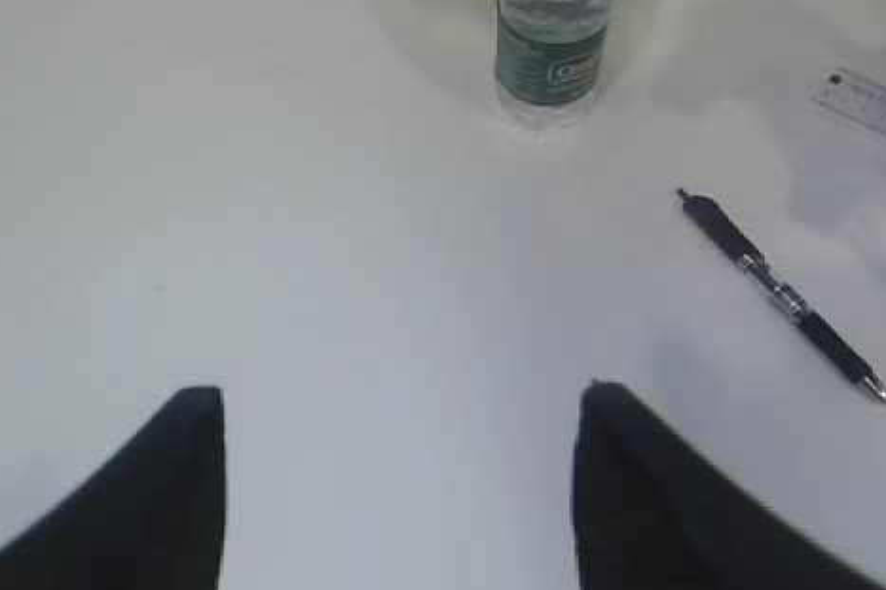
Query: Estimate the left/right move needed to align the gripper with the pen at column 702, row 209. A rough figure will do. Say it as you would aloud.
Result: right: one hundred seventy-one millimetres
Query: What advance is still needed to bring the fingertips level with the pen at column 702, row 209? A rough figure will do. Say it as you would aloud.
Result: three hundred seventy-six millimetres
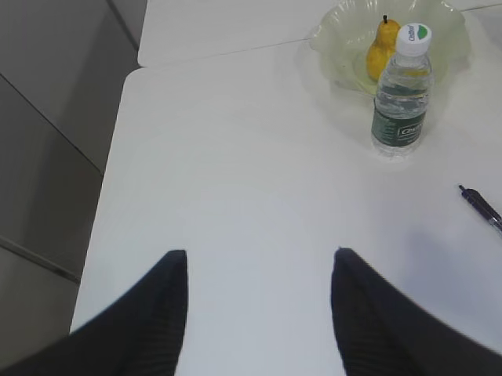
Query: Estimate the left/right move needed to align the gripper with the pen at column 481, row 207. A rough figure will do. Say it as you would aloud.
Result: right: two hundred sixty-one millimetres
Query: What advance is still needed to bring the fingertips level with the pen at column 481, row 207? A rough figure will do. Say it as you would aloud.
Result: three hundred five millimetres
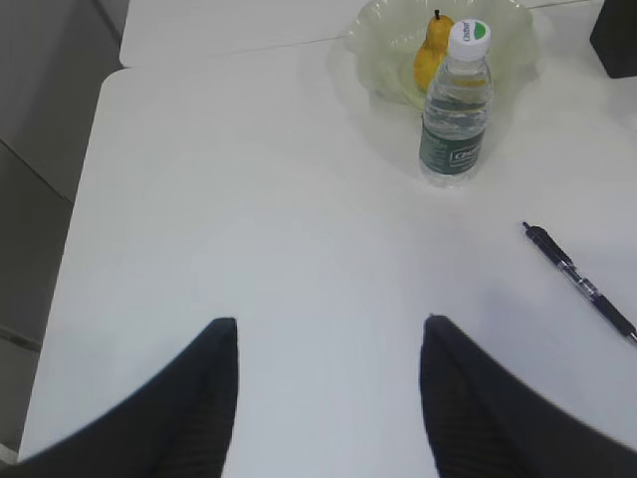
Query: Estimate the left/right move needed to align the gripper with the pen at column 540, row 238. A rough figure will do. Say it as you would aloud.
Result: right: two hundred eight millimetres
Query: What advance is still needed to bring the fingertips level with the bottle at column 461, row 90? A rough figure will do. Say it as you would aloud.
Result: three hundred twenty-eight millimetres
